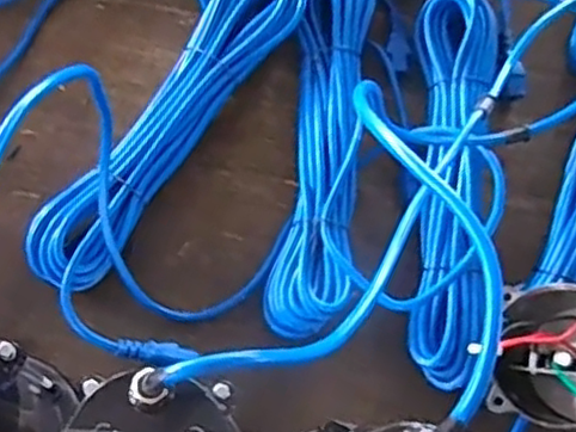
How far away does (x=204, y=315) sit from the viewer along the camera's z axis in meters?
0.627

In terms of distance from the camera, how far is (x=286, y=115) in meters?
0.712

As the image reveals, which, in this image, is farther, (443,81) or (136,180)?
(443,81)

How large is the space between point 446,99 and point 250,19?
0.613ft

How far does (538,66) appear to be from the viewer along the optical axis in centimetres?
75.8

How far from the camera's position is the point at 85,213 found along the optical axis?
0.594 m

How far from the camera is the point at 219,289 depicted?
2.083 feet

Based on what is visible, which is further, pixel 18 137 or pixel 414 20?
pixel 414 20

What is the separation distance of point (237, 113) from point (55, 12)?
20.6cm

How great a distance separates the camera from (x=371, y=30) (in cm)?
72.9

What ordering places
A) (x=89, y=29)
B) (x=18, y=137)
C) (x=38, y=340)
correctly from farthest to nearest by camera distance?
1. (x=89, y=29)
2. (x=18, y=137)
3. (x=38, y=340)

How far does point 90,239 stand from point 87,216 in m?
0.018

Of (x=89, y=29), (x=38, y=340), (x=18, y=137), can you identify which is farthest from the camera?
(x=89, y=29)

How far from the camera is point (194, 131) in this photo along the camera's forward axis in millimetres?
653

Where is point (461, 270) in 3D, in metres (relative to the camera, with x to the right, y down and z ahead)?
(0.130, 0.042, 0.603)

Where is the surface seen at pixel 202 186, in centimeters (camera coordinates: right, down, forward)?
(-7.6, -2.5, 65.8)

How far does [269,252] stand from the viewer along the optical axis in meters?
0.646

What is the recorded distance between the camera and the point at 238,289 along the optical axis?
63.5 centimetres

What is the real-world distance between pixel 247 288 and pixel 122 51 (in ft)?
0.854

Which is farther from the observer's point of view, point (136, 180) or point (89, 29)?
point (89, 29)

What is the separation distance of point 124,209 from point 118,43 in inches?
7.52

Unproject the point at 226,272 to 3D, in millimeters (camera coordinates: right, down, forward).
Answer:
(-53, 48, 639)

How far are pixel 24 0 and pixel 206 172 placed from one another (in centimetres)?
25.6
